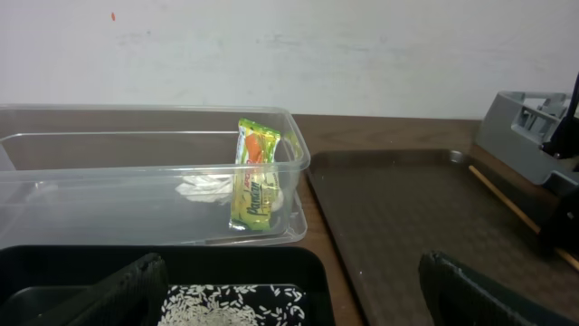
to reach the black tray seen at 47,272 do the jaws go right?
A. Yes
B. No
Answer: B
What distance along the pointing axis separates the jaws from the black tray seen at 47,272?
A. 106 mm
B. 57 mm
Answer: A
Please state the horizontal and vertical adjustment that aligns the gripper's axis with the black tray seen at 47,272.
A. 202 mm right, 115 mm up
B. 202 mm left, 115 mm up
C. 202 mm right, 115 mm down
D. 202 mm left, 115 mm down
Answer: D
